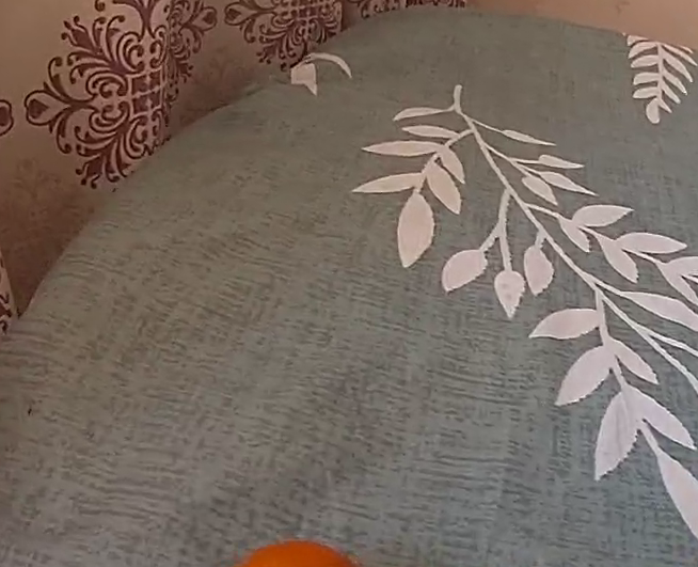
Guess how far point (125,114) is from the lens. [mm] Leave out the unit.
341
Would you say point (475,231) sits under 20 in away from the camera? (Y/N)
Y
